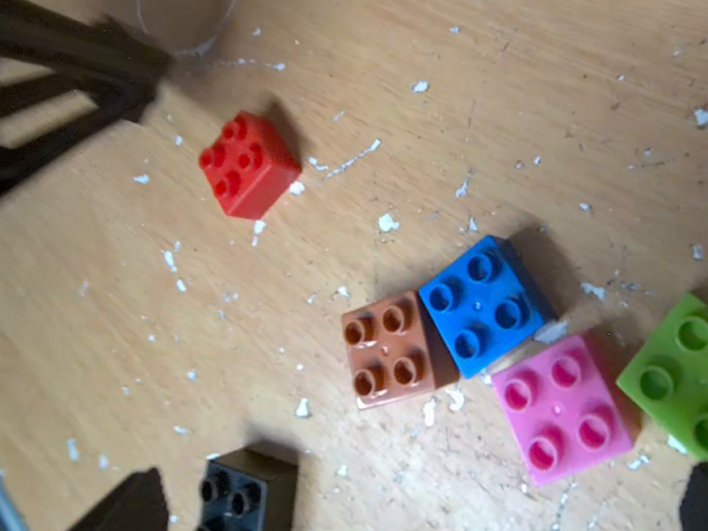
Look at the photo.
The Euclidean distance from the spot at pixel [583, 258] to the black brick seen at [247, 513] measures 148 millimetres.
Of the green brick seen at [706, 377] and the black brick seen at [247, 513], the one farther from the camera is the black brick.
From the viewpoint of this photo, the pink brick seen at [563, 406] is 159 millimetres away.
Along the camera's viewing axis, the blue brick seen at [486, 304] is 172 millimetres out.
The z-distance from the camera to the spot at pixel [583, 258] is 174 millimetres.
